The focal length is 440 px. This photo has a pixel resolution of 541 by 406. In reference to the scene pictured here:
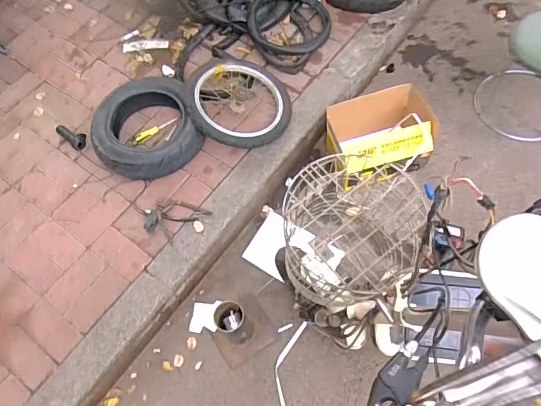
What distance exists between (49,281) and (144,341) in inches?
13.97

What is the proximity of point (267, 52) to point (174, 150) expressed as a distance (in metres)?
0.540

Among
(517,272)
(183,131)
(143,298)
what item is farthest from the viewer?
(183,131)

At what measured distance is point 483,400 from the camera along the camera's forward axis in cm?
30.8

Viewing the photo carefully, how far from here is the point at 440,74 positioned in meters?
1.788

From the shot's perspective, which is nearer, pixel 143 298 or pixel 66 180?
pixel 143 298

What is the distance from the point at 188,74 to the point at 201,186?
46.9cm

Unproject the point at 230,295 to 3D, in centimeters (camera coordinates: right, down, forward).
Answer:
(-13.3, 30.5, 147.3)

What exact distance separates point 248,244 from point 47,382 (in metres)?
0.722

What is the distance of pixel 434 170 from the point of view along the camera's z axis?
160.2cm

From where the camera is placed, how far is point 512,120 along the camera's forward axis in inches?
63.58

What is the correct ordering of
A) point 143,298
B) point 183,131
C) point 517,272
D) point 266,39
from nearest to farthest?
point 517,272
point 143,298
point 183,131
point 266,39

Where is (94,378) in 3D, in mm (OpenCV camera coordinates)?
(-502, 500, 1263)

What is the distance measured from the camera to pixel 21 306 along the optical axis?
135.9cm

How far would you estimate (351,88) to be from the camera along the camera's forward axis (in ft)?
5.538

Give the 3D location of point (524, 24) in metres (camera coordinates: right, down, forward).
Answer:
(0.809, -0.569, 1.414)

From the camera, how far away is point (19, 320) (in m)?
1.343

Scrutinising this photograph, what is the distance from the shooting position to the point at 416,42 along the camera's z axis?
1.878 m

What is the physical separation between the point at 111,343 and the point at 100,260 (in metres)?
0.266

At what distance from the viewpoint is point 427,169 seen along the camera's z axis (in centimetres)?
159.9

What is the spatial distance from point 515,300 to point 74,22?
1.972 meters

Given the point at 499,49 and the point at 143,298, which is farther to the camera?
the point at 499,49

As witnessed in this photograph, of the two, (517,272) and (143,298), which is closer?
(517,272)
